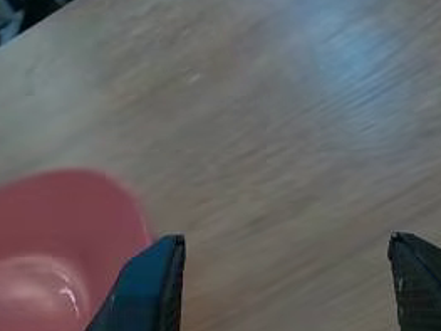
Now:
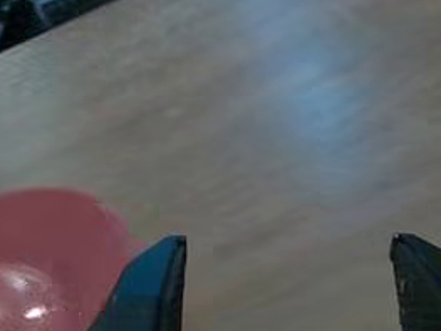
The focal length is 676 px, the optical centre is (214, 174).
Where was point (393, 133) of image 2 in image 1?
[434, 73]
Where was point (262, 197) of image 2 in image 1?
[295, 159]
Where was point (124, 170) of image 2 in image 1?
[146, 146]
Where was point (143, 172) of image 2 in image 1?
[166, 146]
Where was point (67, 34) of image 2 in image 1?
[77, 10]
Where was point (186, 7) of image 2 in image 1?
out of view
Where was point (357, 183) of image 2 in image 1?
[400, 133]
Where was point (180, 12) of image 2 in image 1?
out of view
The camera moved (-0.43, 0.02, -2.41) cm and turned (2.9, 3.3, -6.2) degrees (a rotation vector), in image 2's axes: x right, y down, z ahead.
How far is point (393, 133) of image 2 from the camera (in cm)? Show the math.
Same point in image 1: (434, 73)
Lens distortion: small
Without the rotation = (434, 73) rotated by (-2.9, -3.3, 6.2) degrees = (398, 131)
Parallax in x = 398 - 393 = 5 px, too small to triangulate
Estimated depth ~ 28.1 cm
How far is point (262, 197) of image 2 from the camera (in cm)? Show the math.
Same point in image 1: (295, 159)
Lens distortion: small
Without the rotation = (295, 159) rotated by (-2.9, -3.3, 6.2) degrees = (255, 200)
Parallax in x = 255 - 262 = -7 px, too small to triangulate
Estimated depth ~ 28.1 cm
